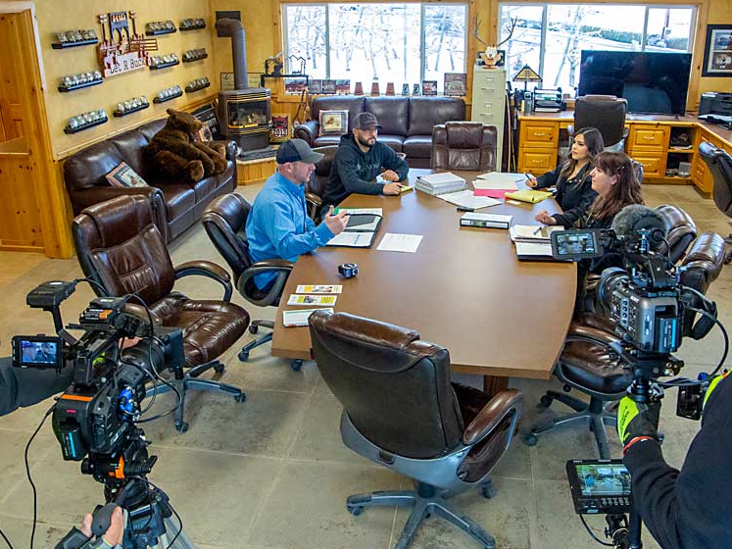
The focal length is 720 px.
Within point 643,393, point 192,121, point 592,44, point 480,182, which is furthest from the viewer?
point 592,44

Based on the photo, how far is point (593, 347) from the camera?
316cm

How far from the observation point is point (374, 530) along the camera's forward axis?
2.81 m

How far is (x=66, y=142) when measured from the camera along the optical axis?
578cm

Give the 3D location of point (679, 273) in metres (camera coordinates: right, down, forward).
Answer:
(0.77, 0.00, 1.75)

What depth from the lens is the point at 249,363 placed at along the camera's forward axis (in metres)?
4.12

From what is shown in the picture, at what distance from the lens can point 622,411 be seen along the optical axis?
171 centimetres

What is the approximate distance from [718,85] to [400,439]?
23.7 ft

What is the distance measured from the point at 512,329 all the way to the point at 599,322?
2.63 feet

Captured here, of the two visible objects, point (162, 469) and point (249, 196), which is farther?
point (249, 196)

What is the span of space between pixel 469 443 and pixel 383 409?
0.31m

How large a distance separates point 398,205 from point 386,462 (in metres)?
2.33

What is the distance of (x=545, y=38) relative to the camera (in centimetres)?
825

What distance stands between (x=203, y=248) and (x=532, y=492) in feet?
12.8

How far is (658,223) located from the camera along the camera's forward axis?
189cm

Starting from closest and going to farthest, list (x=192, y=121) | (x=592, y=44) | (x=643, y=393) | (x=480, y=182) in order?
(x=643, y=393) < (x=480, y=182) < (x=192, y=121) < (x=592, y=44)

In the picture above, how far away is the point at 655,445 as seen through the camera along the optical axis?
60.2 inches

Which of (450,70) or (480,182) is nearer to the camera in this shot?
(480,182)

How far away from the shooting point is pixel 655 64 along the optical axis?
7731 mm

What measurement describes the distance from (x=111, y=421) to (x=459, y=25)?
7.57m

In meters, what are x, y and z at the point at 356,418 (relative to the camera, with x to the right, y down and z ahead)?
(-0.03, 0.51, 2.56)

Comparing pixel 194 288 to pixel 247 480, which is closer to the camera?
pixel 247 480

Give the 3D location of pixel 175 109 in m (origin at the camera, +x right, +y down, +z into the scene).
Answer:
(-1.98, -1.72, 7.51)
